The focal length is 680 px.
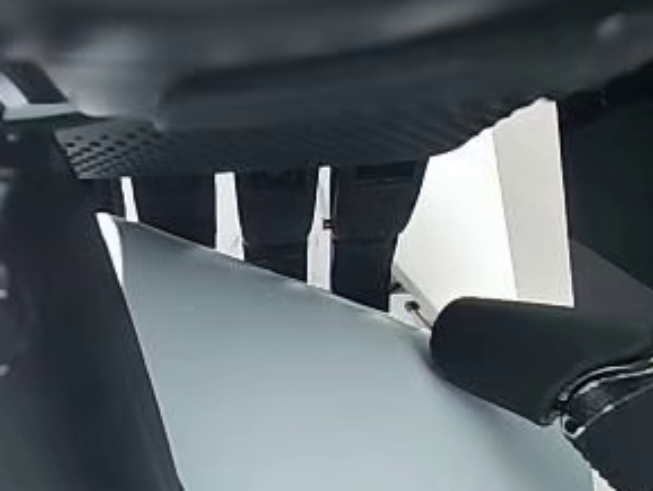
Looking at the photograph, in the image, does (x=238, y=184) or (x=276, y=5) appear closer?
(x=276, y=5)

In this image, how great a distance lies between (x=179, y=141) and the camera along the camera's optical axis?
79 mm

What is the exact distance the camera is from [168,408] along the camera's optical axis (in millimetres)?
102

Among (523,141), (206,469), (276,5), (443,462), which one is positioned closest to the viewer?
(276,5)

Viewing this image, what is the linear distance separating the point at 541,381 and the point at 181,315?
0.199 feet

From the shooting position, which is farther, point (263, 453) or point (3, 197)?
point (263, 453)

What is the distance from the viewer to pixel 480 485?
0.451 feet

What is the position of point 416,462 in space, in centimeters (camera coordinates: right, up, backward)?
(1.7, -4.1, -12.9)

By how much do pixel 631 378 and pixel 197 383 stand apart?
0.216 ft

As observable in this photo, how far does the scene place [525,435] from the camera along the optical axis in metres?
0.15

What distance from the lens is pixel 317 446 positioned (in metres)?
0.12

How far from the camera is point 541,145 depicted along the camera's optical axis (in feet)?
1.48

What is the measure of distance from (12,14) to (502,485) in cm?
12.7

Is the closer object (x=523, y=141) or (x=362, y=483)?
(x=362, y=483)

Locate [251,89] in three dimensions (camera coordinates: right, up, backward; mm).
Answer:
(-6, 12, -55)

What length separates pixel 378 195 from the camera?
0.473 feet

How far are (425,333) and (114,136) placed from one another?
8.4 centimetres

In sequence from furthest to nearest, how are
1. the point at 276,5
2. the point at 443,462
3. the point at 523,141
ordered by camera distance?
1. the point at 523,141
2. the point at 443,462
3. the point at 276,5

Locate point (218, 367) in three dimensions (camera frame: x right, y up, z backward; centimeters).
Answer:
(-1.8, -2.0, -11.2)

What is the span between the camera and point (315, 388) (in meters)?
0.12

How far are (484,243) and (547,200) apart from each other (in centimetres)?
4.4

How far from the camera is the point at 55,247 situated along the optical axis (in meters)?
0.06
